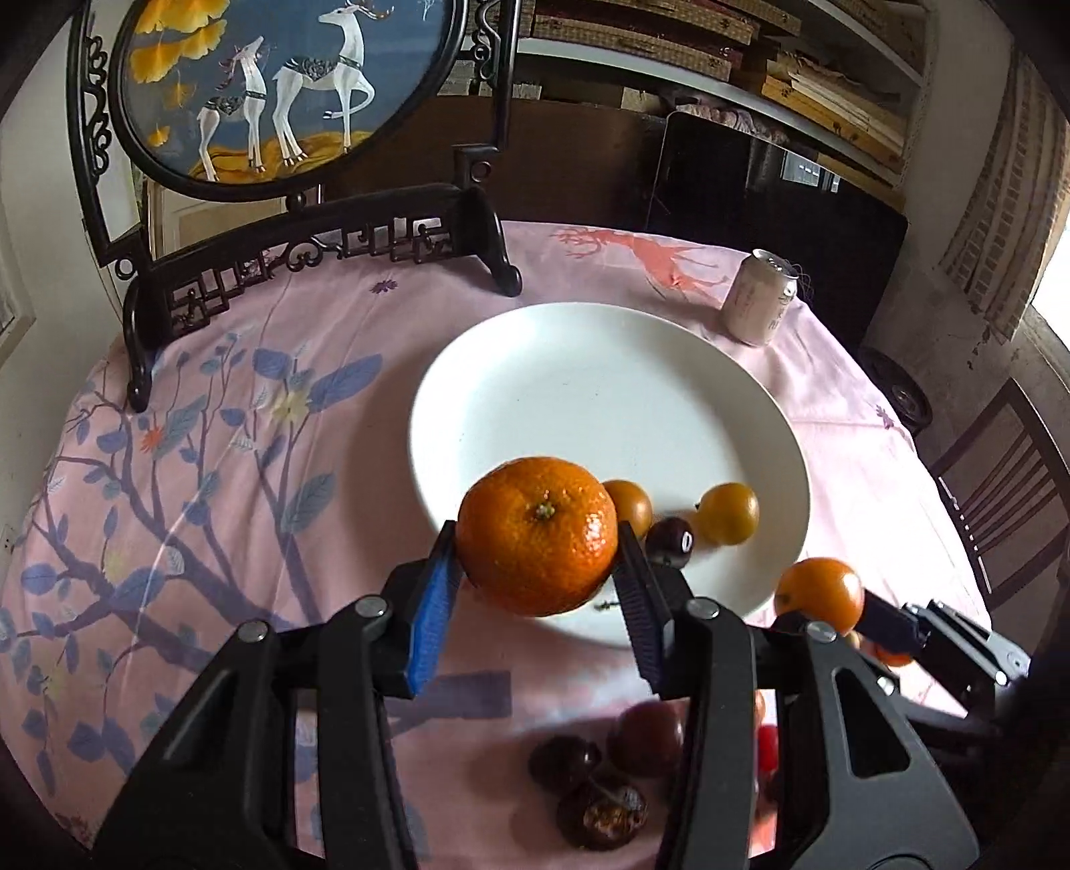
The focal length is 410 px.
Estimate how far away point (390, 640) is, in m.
0.070
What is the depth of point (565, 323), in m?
0.310
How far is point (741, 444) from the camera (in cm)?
27.5
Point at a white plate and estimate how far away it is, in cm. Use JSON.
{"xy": [602, 375], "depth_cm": 30.5}
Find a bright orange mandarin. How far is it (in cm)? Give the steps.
Location: (537, 534)
Edges: (455, 536), (618, 536)
Span in pixels = 618 - 455 = 163 px
Actual span ≈ 4.2 cm
Depth = focal length × actual span / span in pixels = 410 × 4.2 / 163 = 10.6 cm
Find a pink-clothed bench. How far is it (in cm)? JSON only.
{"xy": [268, 436], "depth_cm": 23.4}
